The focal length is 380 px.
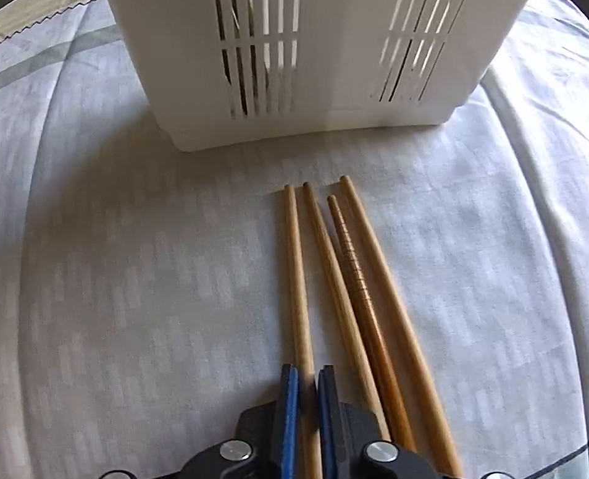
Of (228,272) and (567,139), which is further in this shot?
(567,139)

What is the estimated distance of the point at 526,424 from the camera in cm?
11.8

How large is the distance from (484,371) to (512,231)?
6.4cm

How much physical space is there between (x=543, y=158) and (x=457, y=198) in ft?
0.221

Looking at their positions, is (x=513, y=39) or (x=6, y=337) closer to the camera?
(x=6, y=337)

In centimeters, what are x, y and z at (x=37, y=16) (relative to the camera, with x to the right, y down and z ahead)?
(-20.7, -18.9, 21.7)

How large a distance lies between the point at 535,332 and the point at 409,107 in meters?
0.109

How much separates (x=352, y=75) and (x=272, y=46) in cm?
3.4

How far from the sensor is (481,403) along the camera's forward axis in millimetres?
122

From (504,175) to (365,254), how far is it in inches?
3.31

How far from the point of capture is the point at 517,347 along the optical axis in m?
0.130

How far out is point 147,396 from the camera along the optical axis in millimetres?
120

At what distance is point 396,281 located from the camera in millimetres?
139

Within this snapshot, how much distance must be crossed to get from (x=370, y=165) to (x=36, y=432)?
178 millimetres

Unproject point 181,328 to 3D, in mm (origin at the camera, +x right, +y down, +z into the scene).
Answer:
(-41, 31, 130)

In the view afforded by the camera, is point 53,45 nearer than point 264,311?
No

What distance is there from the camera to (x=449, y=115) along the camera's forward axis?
0.161 metres

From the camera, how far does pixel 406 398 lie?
0.121m

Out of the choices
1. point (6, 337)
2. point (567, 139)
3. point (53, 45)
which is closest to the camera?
point (6, 337)

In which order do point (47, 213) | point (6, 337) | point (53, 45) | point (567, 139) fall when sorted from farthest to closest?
point (53, 45)
point (567, 139)
point (47, 213)
point (6, 337)

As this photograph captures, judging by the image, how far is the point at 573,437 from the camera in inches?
4.50

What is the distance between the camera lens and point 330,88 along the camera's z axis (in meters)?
0.135

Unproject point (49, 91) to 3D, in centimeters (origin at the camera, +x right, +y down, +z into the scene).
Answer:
(-14.4, -9.1, 17.8)
